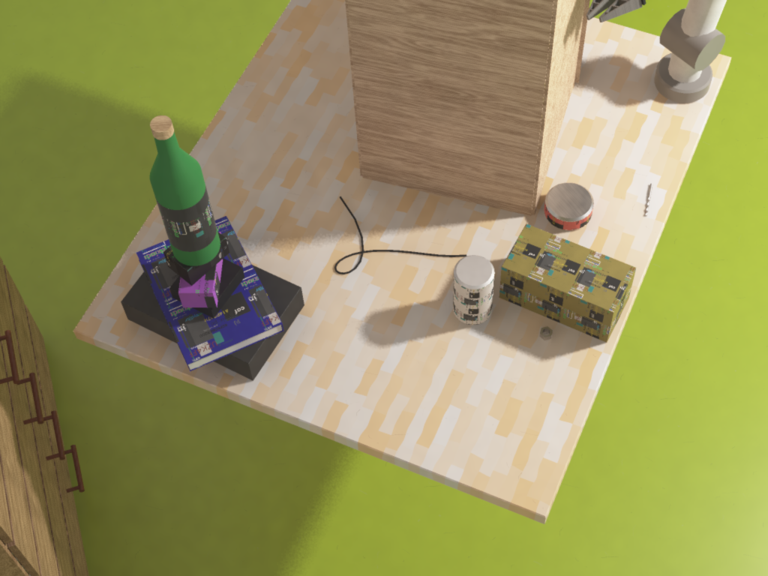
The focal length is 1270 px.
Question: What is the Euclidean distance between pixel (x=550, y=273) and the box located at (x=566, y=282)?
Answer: 0.03 m.

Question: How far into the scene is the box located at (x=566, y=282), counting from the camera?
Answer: 2.07 m.

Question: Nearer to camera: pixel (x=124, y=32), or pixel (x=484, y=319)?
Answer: Pixel (x=484, y=319).

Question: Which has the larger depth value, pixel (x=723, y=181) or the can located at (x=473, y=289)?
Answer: Pixel (x=723, y=181).

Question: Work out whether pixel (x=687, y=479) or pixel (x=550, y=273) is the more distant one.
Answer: Pixel (x=687, y=479).

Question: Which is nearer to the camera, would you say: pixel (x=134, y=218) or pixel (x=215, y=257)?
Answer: Pixel (x=215, y=257).

